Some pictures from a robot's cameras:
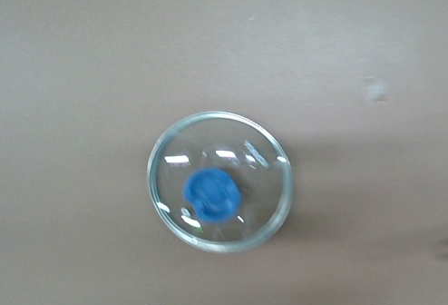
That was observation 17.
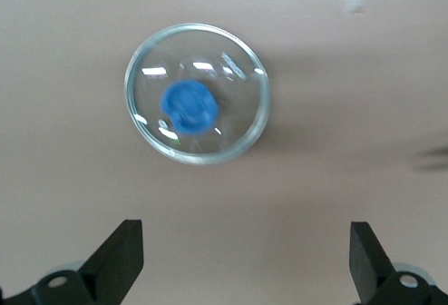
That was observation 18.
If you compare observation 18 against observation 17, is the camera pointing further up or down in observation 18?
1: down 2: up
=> 1
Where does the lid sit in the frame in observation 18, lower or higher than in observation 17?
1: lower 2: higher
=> 2
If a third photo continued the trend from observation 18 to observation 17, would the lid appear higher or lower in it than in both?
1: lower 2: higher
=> 1
